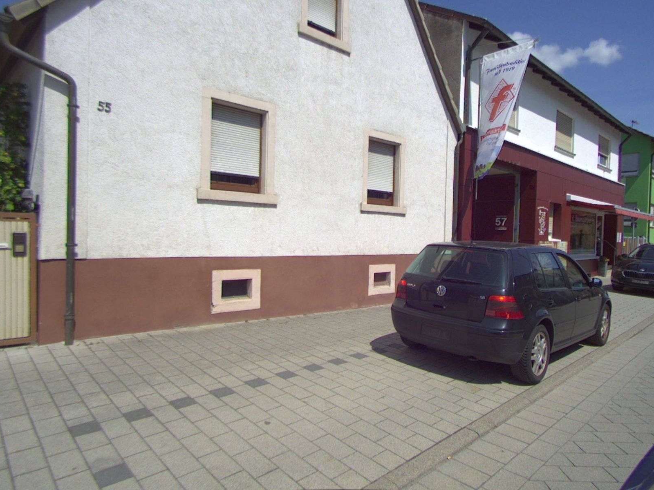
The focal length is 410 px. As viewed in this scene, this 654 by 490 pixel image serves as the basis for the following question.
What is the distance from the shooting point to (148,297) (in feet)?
18.0

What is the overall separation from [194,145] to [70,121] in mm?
1485

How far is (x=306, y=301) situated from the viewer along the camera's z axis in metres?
7.05

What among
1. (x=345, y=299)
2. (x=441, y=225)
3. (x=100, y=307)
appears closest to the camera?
(x=100, y=307)

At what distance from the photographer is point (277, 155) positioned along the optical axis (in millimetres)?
6633

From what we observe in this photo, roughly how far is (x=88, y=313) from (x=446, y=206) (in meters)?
7.40

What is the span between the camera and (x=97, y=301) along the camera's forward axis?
5134 mm

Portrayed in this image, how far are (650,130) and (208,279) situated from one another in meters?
27.2

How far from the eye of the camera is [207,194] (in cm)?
592

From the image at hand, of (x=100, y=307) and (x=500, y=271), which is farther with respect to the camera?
(x=100, y=307)

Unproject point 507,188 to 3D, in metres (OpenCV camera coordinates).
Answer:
(5.89, -1.77, 12.99)

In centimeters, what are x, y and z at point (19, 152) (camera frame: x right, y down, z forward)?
(-388, -113, 529)

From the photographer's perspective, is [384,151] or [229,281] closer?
[229,281]

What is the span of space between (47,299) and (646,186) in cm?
2882

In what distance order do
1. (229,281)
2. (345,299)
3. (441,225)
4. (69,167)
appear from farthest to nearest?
(441,225) > (345,299) > (229,281) > (69,167)

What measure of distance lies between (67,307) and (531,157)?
39.2ft

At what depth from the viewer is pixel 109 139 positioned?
5.17 metres

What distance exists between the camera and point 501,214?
1315cm

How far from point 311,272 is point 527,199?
8.77 metres

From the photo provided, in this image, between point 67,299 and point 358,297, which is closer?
point 67,299

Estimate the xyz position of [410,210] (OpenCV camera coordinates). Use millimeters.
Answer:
(1815, -715, 8694)

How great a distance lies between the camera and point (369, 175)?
26.6ft

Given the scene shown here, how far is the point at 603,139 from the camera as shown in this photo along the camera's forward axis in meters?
16.9
